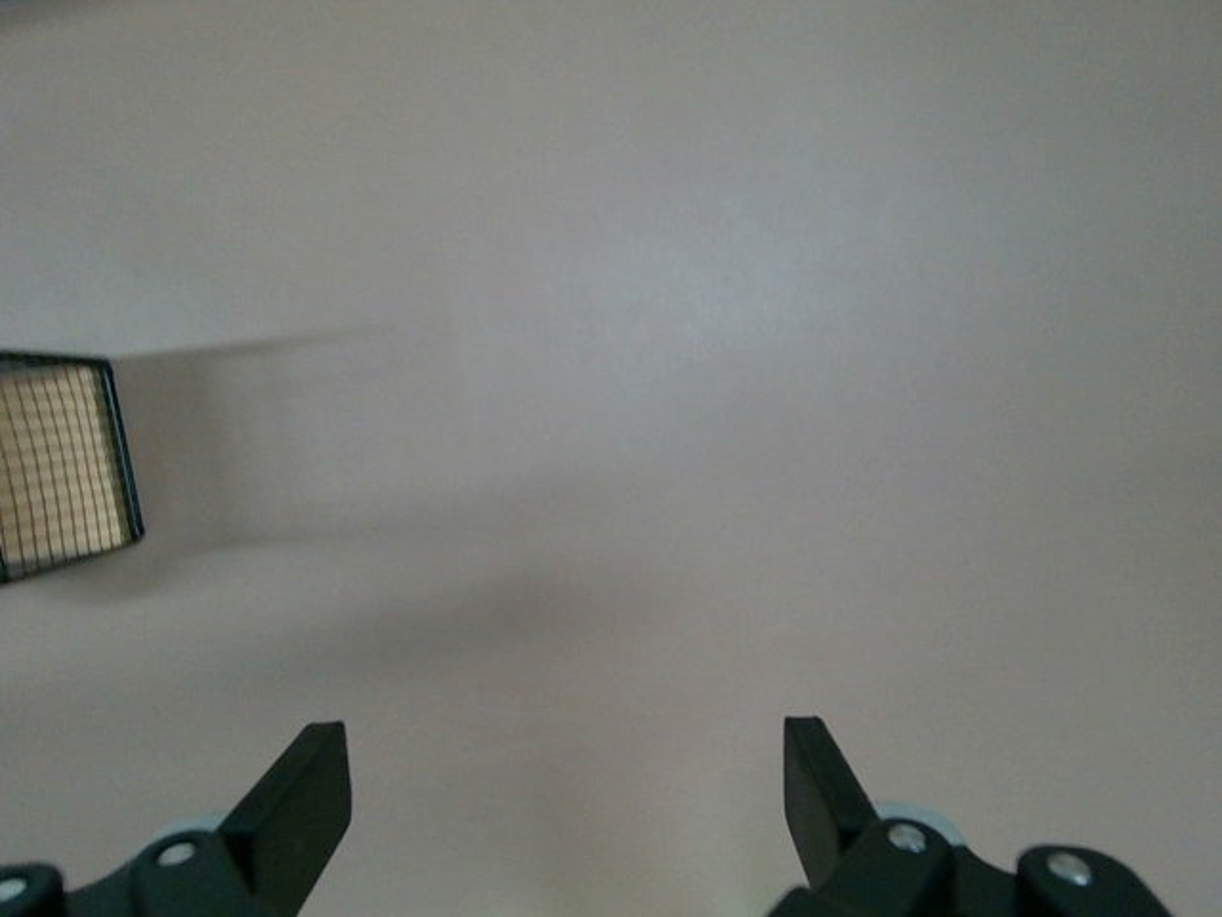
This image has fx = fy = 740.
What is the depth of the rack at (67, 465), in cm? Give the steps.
True size ≈ 17.1 cm
Edge pixels: (72, 356), (72, 562)
Size in pixels = 562 − 356 = 206 px
Distance = focal length × true size ÷ size in pixels = 740 × 17.1 ÷ 206 = 61.4 cm
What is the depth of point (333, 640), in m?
0.648
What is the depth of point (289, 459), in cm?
63.0
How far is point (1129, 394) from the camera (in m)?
0.621
